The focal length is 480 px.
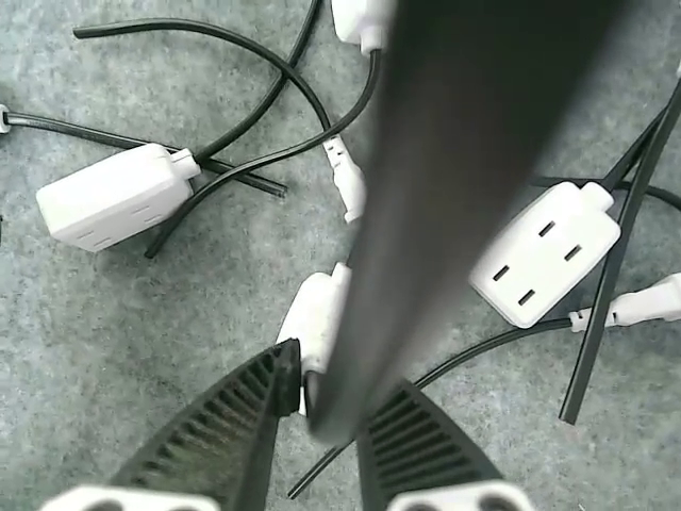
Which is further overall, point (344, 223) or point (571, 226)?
point (344, 223)

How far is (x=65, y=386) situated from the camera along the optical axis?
0.210 m

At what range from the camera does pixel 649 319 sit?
18.0 cm

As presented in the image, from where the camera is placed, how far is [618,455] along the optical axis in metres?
0.183

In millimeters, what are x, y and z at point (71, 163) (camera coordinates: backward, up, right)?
(-206, 40, -119)

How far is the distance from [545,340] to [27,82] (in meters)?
0.241

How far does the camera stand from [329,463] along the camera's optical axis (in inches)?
7.74

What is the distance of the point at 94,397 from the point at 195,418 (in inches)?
5.77

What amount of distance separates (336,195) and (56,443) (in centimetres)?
16.4

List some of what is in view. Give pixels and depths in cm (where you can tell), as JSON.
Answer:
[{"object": "stiff black cord", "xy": [458, 160]}, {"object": "small white plug", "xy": [348, 184], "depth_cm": 18.2}, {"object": "slotted outlet block", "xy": [544, 250], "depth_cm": 16.5}]

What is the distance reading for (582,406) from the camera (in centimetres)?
18.4

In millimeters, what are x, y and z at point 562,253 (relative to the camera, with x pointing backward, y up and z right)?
(-164, 1, 72)

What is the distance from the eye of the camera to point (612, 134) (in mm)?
179

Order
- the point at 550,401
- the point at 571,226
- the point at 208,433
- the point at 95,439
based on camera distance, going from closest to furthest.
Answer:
the point at 208,433 < the point at 571,226 < the point at 550,401 < the point at 95,439

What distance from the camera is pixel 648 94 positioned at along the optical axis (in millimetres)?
177

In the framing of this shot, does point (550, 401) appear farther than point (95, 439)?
No

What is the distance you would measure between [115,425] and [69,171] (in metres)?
0.110

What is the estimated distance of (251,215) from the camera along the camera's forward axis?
0.647ft
